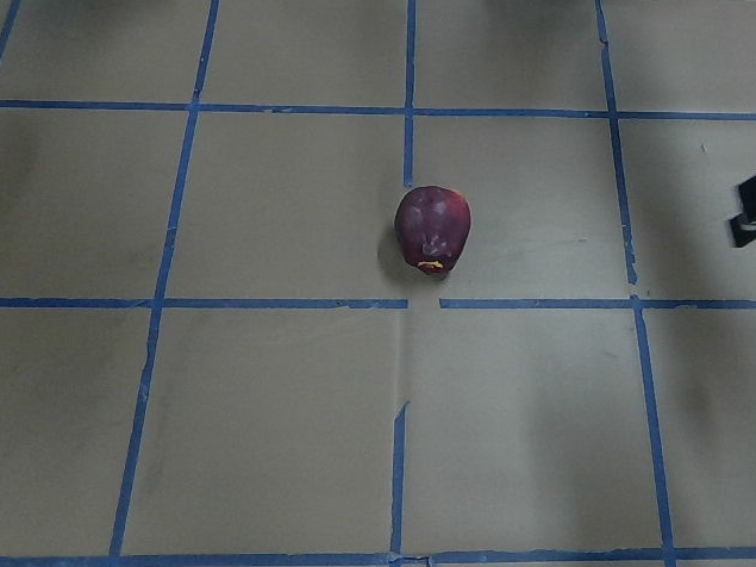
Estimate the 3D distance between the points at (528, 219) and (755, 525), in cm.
36.9
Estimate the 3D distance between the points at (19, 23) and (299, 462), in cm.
64.4
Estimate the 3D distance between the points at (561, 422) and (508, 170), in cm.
28.5
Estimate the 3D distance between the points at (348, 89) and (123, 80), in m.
0.26
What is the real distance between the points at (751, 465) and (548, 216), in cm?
31.8
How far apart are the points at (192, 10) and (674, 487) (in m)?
0.78
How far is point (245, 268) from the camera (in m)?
0.86
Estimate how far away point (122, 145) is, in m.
0.93
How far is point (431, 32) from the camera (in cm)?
103.0
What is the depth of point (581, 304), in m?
0.86
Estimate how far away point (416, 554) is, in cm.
73.8
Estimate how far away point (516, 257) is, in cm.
88.4
